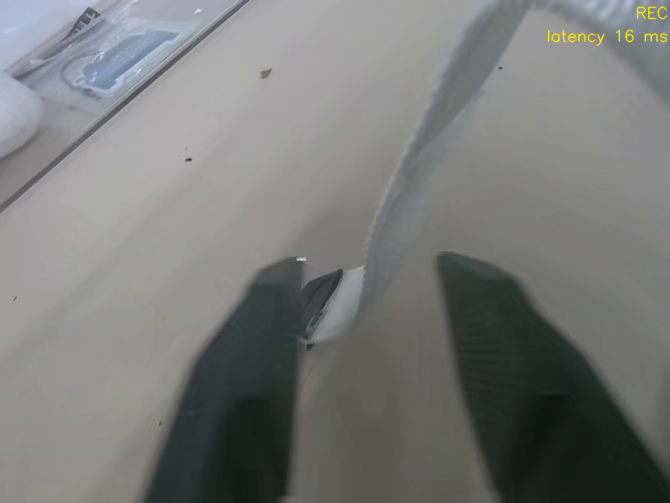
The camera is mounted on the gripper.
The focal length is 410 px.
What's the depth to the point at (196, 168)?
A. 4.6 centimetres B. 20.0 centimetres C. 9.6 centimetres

B

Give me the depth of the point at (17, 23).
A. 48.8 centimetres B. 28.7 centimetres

B

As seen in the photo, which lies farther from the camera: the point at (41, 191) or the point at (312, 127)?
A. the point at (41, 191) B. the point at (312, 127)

A

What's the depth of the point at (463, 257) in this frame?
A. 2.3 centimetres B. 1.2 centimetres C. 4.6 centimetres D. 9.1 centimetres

D

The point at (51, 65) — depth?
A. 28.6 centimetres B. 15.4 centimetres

A

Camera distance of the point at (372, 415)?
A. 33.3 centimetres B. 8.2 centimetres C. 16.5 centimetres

B

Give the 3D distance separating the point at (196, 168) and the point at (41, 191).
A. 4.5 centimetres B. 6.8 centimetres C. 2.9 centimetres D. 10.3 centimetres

D

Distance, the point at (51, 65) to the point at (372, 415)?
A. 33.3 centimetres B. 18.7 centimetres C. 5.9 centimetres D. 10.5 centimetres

A

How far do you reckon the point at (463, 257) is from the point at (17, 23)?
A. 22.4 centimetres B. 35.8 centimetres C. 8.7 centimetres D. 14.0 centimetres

B

